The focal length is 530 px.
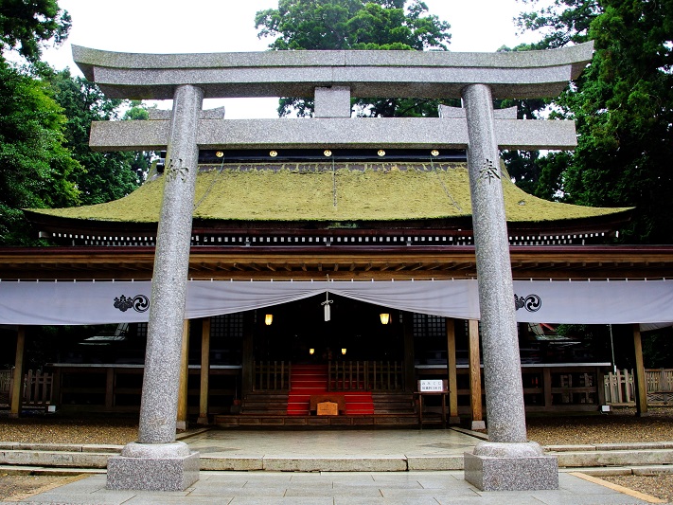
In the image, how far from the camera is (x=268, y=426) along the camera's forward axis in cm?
1182

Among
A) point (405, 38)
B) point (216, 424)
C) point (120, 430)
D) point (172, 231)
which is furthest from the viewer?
point (405, 38)

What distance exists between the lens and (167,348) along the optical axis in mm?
5974

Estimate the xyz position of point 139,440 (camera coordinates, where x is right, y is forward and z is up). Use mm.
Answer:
(-2159, 5830, -2055)

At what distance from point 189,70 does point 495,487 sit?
6.06 m

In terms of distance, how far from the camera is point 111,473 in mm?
5567

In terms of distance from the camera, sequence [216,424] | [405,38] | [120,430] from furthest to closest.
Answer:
[405,38], [216,424], [120,430]

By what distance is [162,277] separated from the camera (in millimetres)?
6144

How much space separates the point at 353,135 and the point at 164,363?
353cm

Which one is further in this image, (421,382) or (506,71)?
(421,382)

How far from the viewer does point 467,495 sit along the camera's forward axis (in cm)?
538

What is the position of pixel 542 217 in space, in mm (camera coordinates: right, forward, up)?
(5180, 13459, 880)

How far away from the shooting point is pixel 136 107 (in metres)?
43.7

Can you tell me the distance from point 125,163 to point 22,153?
15488 mm

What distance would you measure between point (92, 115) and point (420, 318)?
72.6 ft

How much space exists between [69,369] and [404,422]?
8565mm

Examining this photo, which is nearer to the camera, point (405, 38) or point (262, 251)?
point (262, 251)

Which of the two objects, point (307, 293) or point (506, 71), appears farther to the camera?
point (307, 293)

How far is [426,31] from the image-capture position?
1303 inches

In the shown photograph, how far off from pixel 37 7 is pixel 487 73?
21606 mm

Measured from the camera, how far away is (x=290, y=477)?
263 inches

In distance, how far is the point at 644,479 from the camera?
6773 millimetres

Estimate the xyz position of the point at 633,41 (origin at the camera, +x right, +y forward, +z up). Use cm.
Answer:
(952, 1721, 677)
